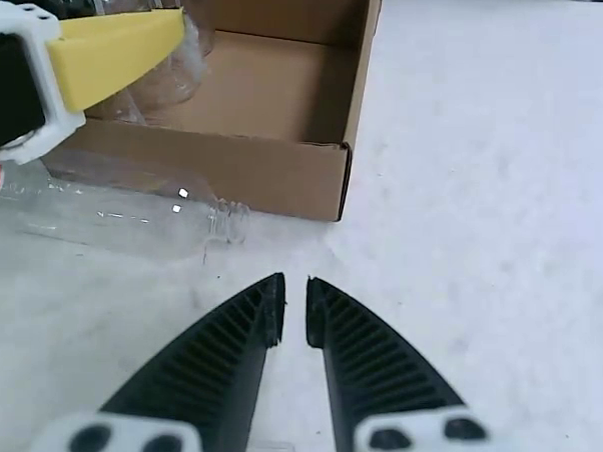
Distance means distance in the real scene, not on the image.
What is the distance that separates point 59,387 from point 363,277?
13.3cm

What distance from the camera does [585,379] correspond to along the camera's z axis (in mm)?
185

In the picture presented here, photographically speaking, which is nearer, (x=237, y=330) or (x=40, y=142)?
(x=237, y=330)

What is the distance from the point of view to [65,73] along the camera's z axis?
0.494 ft

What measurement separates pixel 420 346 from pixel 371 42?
147mm

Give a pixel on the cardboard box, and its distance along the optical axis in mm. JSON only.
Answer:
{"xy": [234, 173], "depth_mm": 205}

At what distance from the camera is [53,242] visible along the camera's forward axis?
0.218 metres

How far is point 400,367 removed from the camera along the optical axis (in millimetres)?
94

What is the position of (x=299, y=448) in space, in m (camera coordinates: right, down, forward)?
(-0.001, 0.083, 0.168)

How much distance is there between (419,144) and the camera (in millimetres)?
262

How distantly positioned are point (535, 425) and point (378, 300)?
7.8 centimetres

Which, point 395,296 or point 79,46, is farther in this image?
point 395,296

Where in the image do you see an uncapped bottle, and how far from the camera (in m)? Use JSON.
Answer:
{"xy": [113, 212], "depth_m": 0.228}

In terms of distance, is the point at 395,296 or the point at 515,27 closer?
the point at 395,296

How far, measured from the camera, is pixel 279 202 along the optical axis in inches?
8.47

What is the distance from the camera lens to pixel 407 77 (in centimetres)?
29.8

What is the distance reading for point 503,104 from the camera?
0.931 feet

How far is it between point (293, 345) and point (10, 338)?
0.385 ft

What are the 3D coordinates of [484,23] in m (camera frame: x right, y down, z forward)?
(0.138, -0.153, 0.339)
